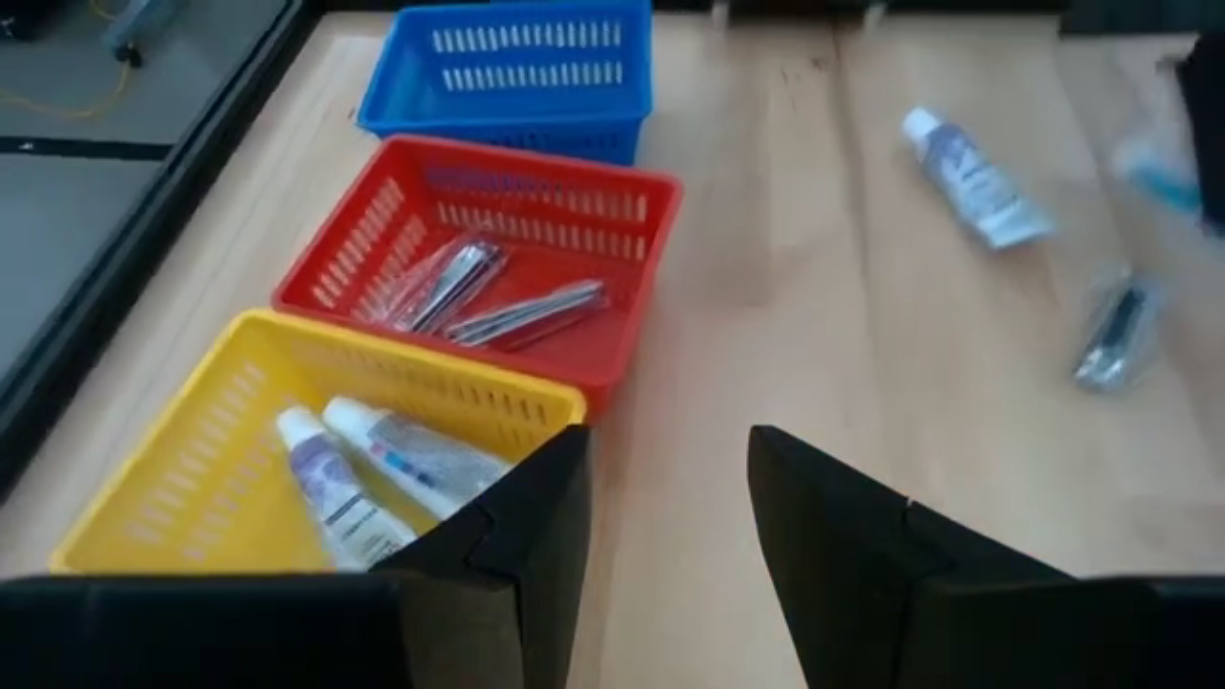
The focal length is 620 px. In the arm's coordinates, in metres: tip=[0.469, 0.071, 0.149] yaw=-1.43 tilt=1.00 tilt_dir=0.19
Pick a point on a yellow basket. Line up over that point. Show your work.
Yellow basket: at (201, 510)
Where the gripper would land: (676, 644)
Offset right in the image ≈ -0.185 m
Offset up in the image ≈ 0.045 m
Image right, in the arm's axes = (cos(yaw), sin(yaw)) = (cos(-1.43), sin(-1.43)) = (0.140, -0.990)
Image up, in the arm's axes = (-sin(yaw), cos(yaw)) = (0.990, 0.140)
Move = offset right × image right + offset up × image up = -0.185 × (0.140, -0.990) + 0.045 × (0.990, 0.140) = (0.019, 0.189) m
New position = tip + move = (0.469, 0.071) + (0.019, 0.189) = (0.488, 0.260) m
Distance to move = √(0.019² + 0.189²) = 0.190 m
Lined up already (within 0.02 m)? 0.190 ≥ 0.02, so no
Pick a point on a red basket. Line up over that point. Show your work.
Red basket: at (580, 213)
Where the gripper would land: (676, 644)
Offset right in the image ≈ -0.036 m
Offset up in the image ≈ 0.188 m
Image right, in the arm's axes = (cos(yaw), sin(yaw)) = (cos(-1.43), sin(-1.43)) = (0.140, -0.990)
Image up, in the arm's axes = (-sin(yaw), cos(yaw)) = (0.990, 0.140)
Move = offset right × image right + offset up × image up = -0.036 × (0.140, -0.990) + 0.188 × (0.990, 0.140) = (0.181, 0.062) m
New position = tip + move = (0.469, 0.071) + (0.181, 0.062) = (0.650, 0.133) m
Distance to move = √(0.181² + 0.062²) = 0.191 m
Lined up already (within 0.02 m)? 0.191 ≥ 0.02, so no
